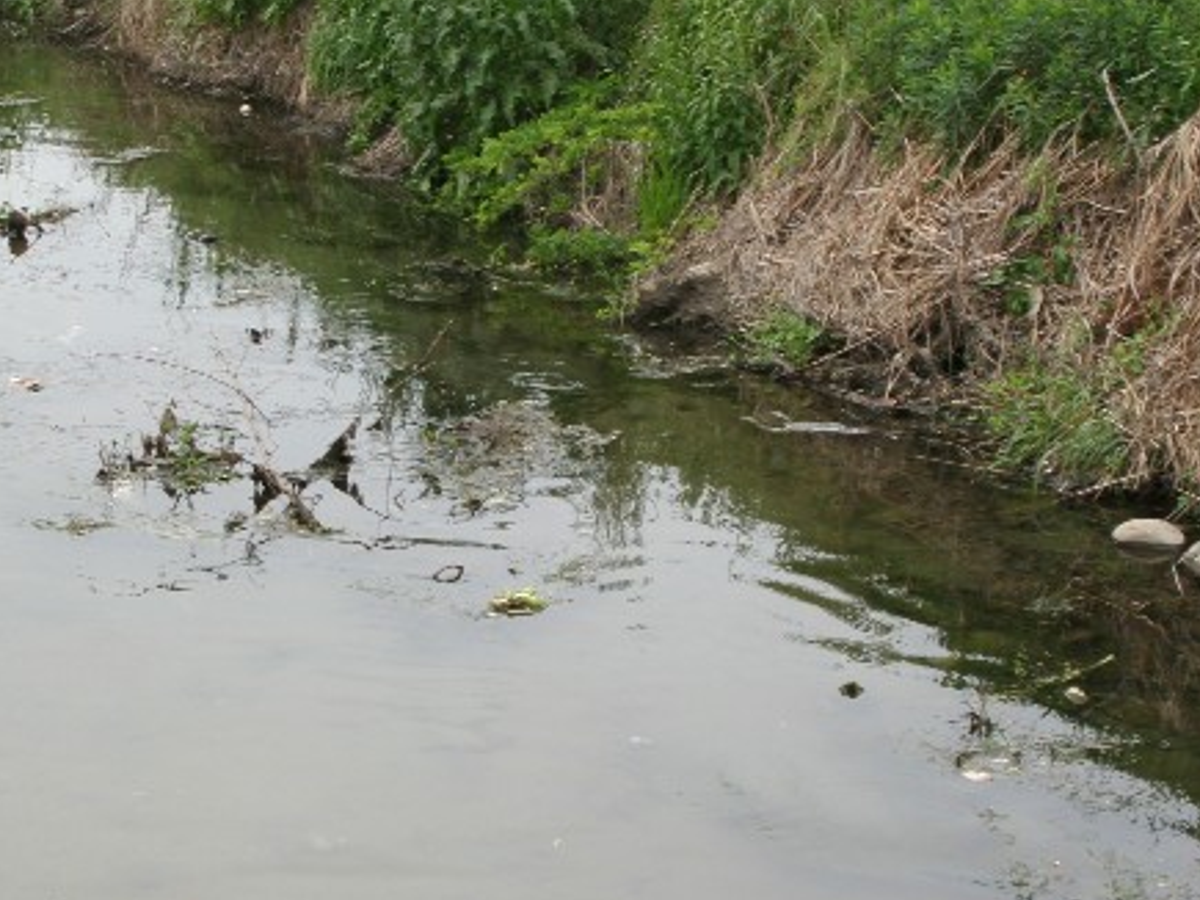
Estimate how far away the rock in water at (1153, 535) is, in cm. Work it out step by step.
Endpoints: (1110, 534), (1186, 536)
Real size ~ 30.5 cm
Apparent size = sqrt((1186 - 1110)**2 + (536 - 534)**2) = 76 px
Focal length ~ 2390 px
Distance from the camera = focal length * real size / apparent size = 2390 * 30.5 / 76 = 959.1 cm
